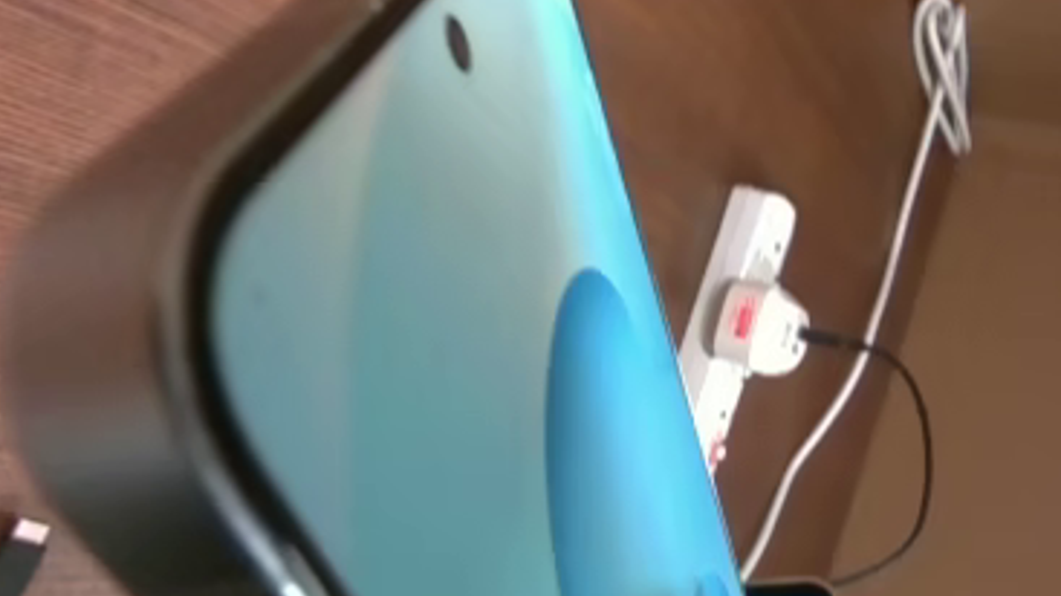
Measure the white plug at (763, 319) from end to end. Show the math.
True span ≈ 4.8 cm
Endpoints: (753, 371), (770, 286)
Span in pixels = sqrt((770 - 753)^2 + (371 - 286)^2) = 87 px
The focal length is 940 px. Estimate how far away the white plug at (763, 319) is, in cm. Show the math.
Distance = focal length * true span / span in pixels = 940 * 4.8 / 87 = 51.9 cm
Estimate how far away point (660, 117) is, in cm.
47.4
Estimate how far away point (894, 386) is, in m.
0.89
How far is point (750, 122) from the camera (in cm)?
54.9
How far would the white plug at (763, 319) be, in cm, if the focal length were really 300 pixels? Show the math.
Distance = focal length * true span / span in pixels = 300 * 4.8 / 87 = 16.6 cm
